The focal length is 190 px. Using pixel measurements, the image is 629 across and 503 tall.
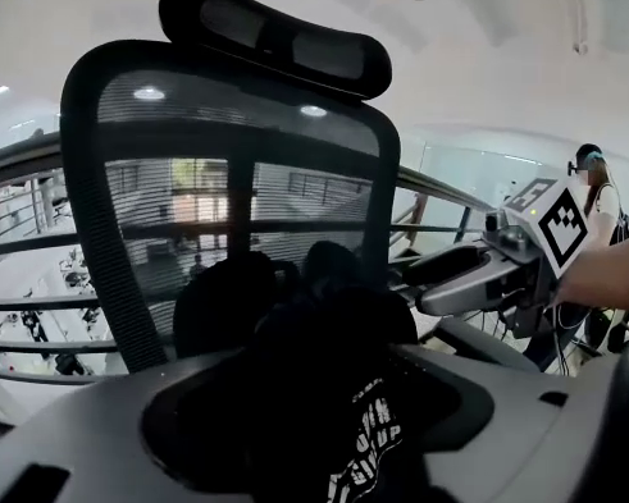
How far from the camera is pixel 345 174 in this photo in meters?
0.311

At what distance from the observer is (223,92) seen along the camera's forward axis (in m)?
0.190

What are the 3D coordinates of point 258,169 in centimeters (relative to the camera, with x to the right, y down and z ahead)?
(-7.5, -10.9, 24.1)

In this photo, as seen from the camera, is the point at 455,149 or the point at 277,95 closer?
the point at 277,95

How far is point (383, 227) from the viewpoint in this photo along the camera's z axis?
0.374 metres

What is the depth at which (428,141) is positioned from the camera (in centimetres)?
386.0

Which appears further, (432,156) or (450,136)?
(432,156)

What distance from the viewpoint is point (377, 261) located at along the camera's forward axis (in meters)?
0.382

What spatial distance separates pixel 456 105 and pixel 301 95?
3.632 m

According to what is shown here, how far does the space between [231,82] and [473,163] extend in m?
5.121

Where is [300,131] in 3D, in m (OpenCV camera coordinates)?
(-0.022, -0.177, 0.257)

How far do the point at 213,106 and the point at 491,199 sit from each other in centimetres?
497.1

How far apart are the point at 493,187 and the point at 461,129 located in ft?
5.531

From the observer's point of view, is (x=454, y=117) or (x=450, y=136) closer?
(x=454, y=117)

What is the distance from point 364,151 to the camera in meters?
0.321

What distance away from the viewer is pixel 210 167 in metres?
0.213

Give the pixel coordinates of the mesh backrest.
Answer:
(104, 205)

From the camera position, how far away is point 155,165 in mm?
183
